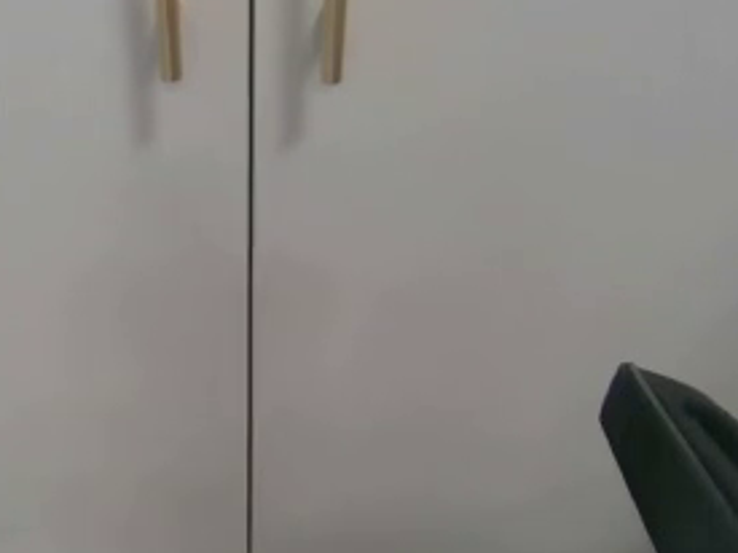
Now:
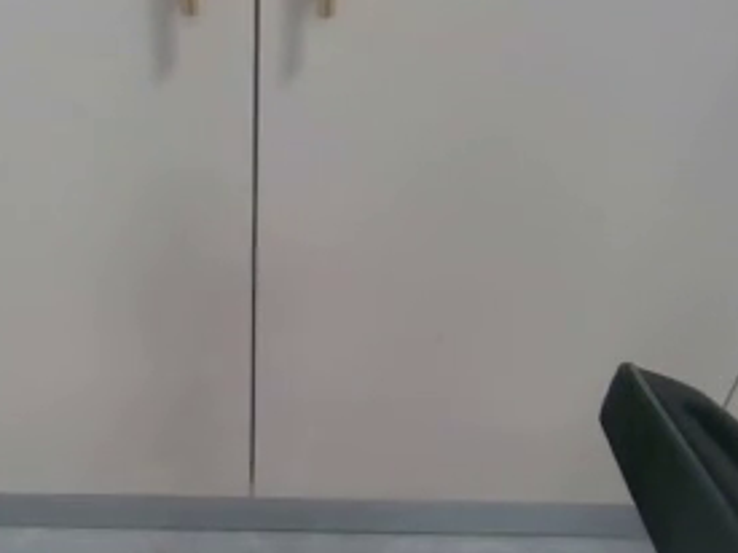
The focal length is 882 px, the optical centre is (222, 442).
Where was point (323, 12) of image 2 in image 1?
[330, 77]
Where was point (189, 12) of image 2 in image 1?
[170, 71]
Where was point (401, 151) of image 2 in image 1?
[417, 226]
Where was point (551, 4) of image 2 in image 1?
[594, 65]
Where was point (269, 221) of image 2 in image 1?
[267, 300]
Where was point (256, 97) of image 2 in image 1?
[251, 168]
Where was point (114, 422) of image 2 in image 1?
[96, 507]
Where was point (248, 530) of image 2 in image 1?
out of view
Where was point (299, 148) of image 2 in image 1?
[300, 223]
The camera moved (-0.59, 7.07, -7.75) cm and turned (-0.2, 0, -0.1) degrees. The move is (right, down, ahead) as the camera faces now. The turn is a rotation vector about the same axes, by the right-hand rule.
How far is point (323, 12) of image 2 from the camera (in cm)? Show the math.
In image 1: (330, 77)
Lens distortion: small
With the camera's turn undone = (330, 77) rotated by (0.2, 0, 0.1) degrees = (331, 74)
Parallax in y = 74 − 12 = 62 px
Pixels from centre = 74 − 442 = -368 px
Depth = (focal length × move down − pixels from centre × move ahead) ÷ parallax = (882 × 7.07 − (-368) × (-7.75)) ÷ 62 = (6235.74 − 2852) ÷ 62 = 3383.74 ÷ 62 = 54.6 cm
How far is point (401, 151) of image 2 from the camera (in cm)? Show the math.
In image 1: (417, 226)
Lens distortion: small
With the camera's turn undone = (417, 226) rotated by (0.2, 0, 0.1) degrees = (418, 223)
Parallax in y = 223 − 151 = 72 px
Pixels from centre = 223 − 442 = -219 px
Depth = (focal length × move down − pixels from centre × move ahead) ÷ parallax = (882 × 7.07 − (-219) × (-7.75)) ÷ 72 = (6235.74 − 1697.25) ÷ 72 = 4538.49 ÷ 72 = 63.0 cm
